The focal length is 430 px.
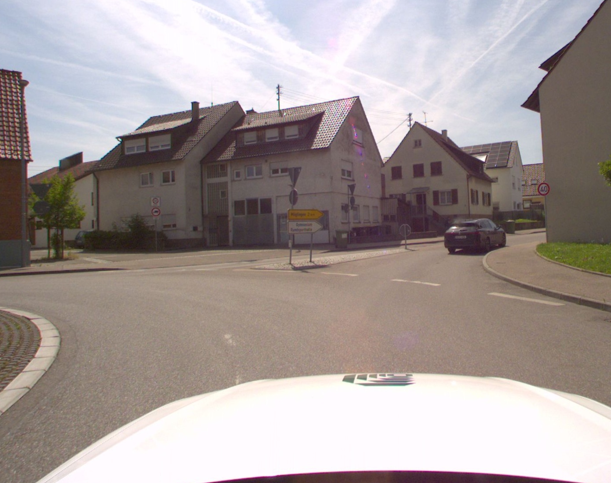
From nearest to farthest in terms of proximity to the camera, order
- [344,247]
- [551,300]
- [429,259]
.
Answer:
[551,300], [429,259], [344,247]

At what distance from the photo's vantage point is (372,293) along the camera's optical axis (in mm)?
9042

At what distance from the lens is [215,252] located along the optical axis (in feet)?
87.7

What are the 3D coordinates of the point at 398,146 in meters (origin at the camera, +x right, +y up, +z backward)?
(8.95, 8.94, -39.42)

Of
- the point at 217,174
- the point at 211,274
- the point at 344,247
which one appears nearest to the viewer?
the point at 211,274

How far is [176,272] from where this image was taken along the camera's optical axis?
1580 cm

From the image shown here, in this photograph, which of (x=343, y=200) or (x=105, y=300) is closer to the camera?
(x=105, y=300)

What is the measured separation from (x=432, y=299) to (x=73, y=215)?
24.2m

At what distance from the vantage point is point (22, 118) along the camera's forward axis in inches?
893

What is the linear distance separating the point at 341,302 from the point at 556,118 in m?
15.0

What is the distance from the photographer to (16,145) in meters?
21.4

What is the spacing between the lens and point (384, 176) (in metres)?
37.0

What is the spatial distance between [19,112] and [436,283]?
1959cm

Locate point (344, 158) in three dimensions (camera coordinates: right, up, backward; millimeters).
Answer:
(2860, 5735, -29520)

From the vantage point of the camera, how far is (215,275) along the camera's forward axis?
13848mm

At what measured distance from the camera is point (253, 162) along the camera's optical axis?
31.1 metres

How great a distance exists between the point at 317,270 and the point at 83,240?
28788 mm

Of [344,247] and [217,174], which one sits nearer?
[344,247]

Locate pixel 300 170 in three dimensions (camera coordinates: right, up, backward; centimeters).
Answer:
(-17, 477, -2906)

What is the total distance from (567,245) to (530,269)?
5.50 meters

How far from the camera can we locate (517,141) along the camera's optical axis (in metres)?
46.8

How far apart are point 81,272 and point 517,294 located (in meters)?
15.8

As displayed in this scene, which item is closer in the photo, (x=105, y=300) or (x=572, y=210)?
(x=105, y=300)
